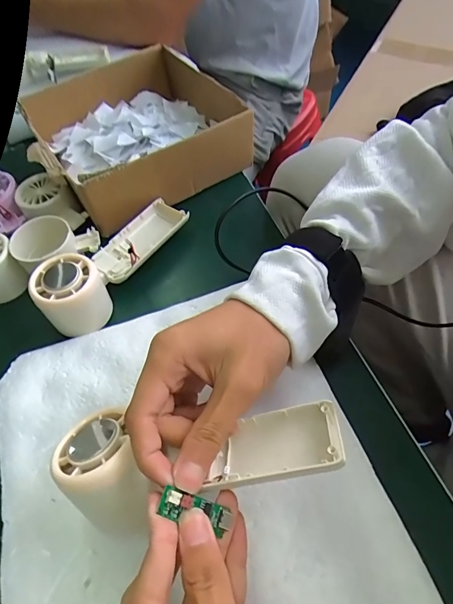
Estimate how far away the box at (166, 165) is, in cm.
46.7
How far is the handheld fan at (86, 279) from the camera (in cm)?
36.4
